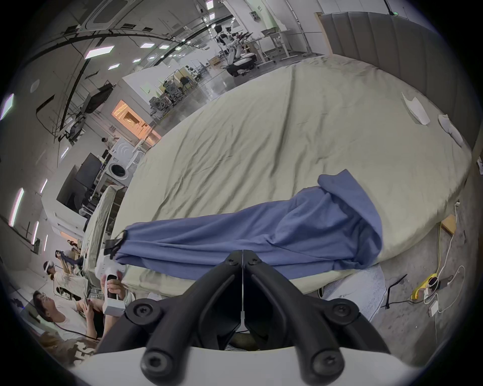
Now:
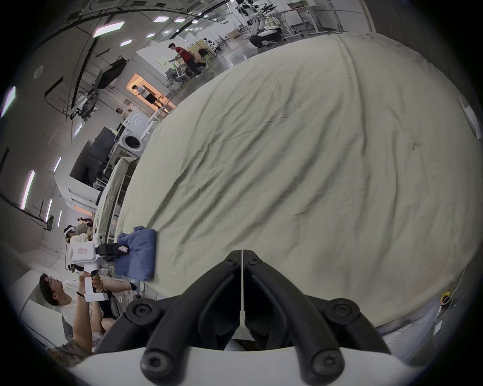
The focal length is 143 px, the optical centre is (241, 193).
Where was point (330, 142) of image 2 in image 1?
[253, 171]
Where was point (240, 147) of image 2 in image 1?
[201, 180]
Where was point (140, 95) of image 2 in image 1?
[124, 122]
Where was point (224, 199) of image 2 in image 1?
[191, 214]
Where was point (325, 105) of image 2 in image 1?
[256, 144]
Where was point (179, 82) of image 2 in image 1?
[162, 111]
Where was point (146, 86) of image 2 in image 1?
[130, 113]
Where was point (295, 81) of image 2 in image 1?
[243, 124]
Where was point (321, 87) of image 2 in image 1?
[258, 128]
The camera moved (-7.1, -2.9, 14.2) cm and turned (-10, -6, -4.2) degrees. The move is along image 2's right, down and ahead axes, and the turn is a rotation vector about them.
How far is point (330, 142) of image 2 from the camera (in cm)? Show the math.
Same point in image 1: (253, 171)
Lens distortion: too large to triangulate
Depth by eye ≈ 18.9 cm
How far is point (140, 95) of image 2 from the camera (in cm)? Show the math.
Same point in image 1: (124, 122)
Lens distortion: too large to triangulate
Depth by eye ≈ 469.5 cm
